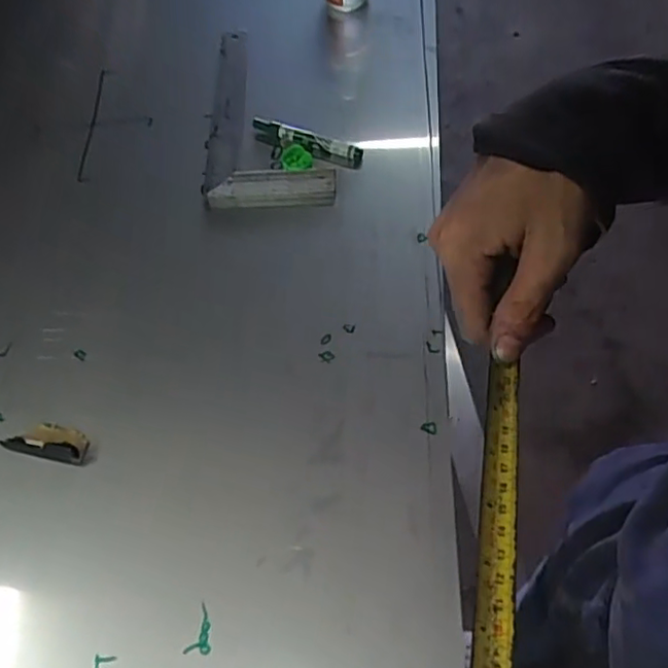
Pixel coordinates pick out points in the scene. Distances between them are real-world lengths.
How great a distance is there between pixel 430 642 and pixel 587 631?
12.6 cm

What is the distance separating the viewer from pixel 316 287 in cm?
69.2

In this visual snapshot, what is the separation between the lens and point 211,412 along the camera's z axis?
0.637 metres

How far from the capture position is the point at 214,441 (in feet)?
2.035

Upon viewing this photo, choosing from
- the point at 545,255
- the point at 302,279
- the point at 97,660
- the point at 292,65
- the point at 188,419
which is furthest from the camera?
the point at 292,65

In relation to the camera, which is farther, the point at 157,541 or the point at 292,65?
the point at 292,65

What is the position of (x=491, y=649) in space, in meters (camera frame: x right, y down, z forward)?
(0.058, 0.116, 0.237)

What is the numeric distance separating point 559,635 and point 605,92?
432 mm

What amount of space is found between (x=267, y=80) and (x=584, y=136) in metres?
1.273

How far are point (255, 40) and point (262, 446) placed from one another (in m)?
1.009

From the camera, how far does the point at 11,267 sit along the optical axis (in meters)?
0.759

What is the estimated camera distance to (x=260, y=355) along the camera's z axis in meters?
0.671

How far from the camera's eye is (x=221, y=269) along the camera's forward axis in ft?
2.343

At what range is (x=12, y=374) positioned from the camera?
0.670 m

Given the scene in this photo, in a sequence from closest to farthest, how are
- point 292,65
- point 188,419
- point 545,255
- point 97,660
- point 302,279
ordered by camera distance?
1. point 545,255
2. point 97,660
3. point 188,419
4. point 302,279
5. point 292,65

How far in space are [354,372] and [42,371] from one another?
0.325m

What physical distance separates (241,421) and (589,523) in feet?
1.068

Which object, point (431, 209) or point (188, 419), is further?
point (431, 209)

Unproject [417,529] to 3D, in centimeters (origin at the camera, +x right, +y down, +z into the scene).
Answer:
(7.4, 17.4, 57.5)

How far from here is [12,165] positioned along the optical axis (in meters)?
0.801

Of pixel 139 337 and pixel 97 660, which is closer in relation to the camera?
pixel 97 660

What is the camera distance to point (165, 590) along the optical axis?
551 millimetres

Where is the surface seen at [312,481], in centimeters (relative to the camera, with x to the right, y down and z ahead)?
(-2.0, 13.7, 60.1)
